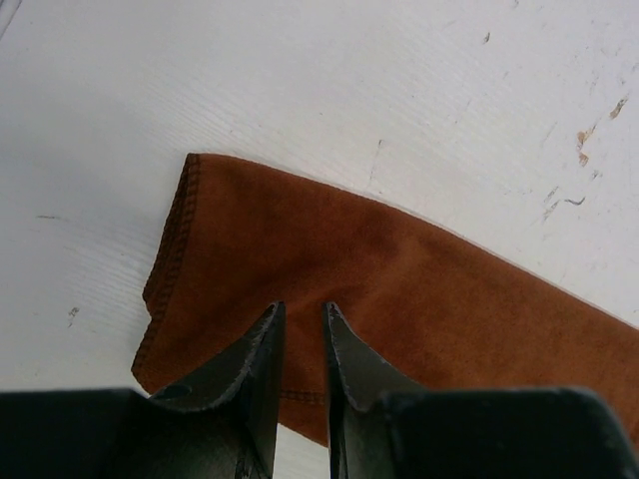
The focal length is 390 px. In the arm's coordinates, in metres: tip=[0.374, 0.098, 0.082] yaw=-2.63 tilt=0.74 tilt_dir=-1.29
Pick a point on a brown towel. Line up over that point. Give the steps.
Brown towel: at (258, 235)
Going straight down, the gripper lands at: (283, 273)
Error right in the image ≈ -0.012 m
Error up in the image ≈ 0.021 m
Image right, in the arm's axes = (cos(yaw), sin(yaw)) = (cos(-2.63), sin(-2.63)) = (-0.872, -0.490)
Image up, in the arm's axes = (-sin(yaw), cos(yaw)) = (0.490, -0.872)
Move = error right * image right + error up * image up = -0.012 * (-0.872, -0.490) + 0.021 * (0.490, -0.872) = (0.021, -0.012) m
Target = tip + move = (0.374, 0.098) + (0.021, -0.012) = (0.395, 0.086) m
Distance to move = sqrt(0.021^2 + (-0.012)^2) = 0.024 m
Lined up before moving (within 0.02 m)? 0.024 >= 0.02, so no
